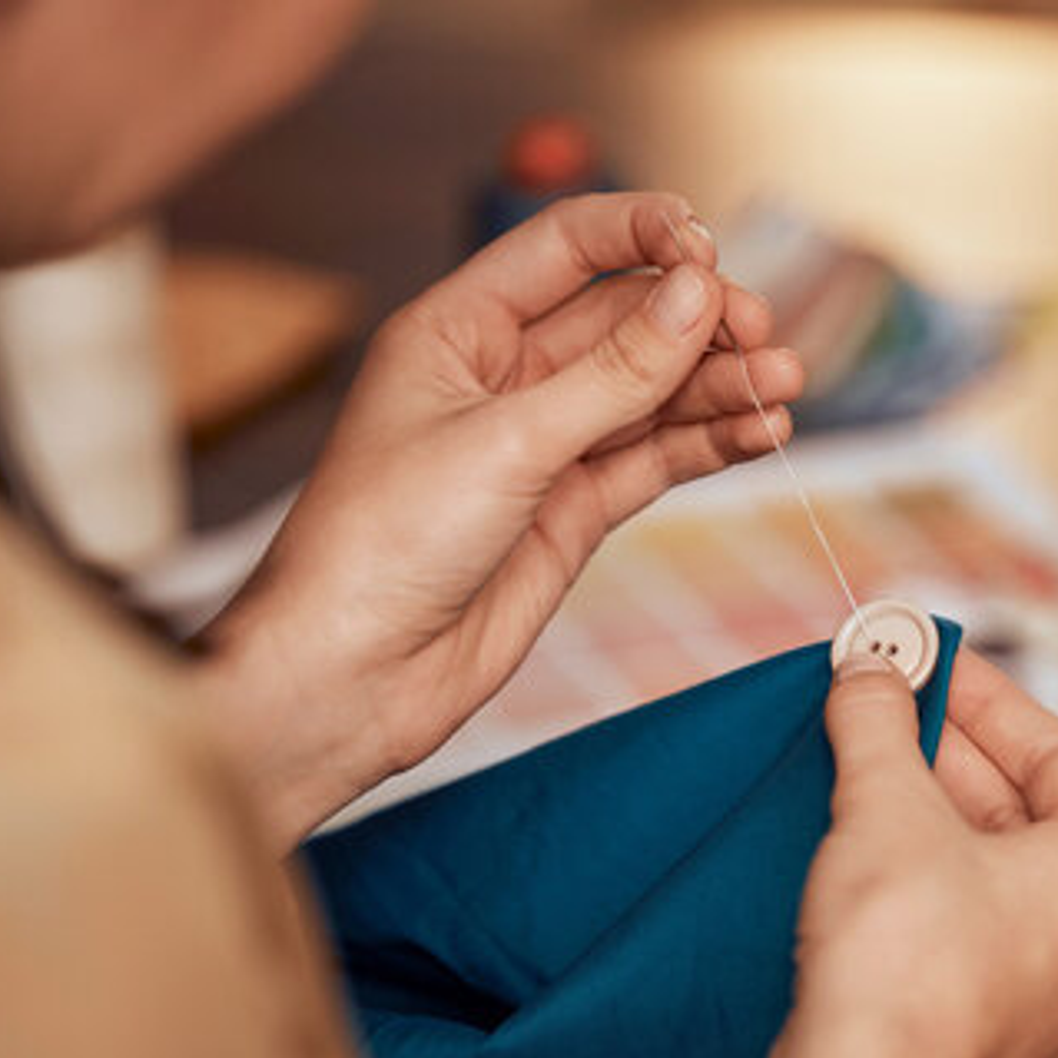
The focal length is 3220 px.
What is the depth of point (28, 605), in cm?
56.1
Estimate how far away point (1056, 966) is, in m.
0.738
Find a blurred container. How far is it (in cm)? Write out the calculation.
Location: (84, 396)
Edges: (58, 260), (124, 572)
Span in the image = sqrt((124 - 58)^2 + (572 - 260)^2) = 319 px
True span: about 12.0 cm
Depth = focal length * true span / span in the image = 3220 * 12.0 / 319 = 121.1 cm
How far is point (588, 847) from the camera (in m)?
0.834
